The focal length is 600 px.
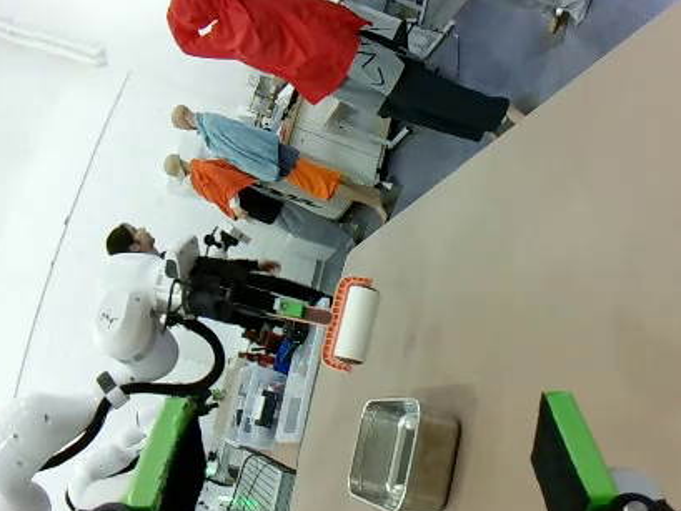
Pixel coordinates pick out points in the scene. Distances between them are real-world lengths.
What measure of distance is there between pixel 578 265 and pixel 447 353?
25.1 cm

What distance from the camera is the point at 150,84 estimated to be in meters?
3.832

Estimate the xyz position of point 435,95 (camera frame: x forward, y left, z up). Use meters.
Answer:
(2.449, -0.391, 0.668)

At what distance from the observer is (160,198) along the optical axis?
12.328ft

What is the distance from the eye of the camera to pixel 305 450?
3.882ft

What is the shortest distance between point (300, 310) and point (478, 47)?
289.1 centimetres

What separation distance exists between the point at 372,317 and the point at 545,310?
0.317 metres

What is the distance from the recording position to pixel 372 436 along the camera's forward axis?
2.498 feet

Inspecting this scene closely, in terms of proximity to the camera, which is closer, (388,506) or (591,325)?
(591,325)

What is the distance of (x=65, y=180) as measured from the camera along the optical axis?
3.569 meters

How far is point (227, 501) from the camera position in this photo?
2.593 m

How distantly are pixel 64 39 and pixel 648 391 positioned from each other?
13.612 feet

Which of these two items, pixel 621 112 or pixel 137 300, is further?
pixel 137 300

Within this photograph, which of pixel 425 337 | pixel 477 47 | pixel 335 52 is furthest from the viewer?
pixel 477 47

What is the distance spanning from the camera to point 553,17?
2.468 metres

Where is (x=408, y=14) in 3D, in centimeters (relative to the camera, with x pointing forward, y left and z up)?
(389.7, -45.1, 164.8)

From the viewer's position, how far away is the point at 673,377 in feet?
1.198

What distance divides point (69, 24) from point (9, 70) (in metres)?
0.513

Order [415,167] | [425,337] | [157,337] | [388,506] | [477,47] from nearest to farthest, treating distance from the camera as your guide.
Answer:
1. [388,506]
2. [425,337]
3. [157,337]
4. [477,47]
5. [415,167]

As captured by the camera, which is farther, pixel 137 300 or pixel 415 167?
pixel 415 167

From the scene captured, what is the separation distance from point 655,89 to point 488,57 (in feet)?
9.332

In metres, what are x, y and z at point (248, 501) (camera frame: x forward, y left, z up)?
(2.371, 0.392, -1.024)

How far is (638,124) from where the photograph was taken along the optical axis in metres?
0.481
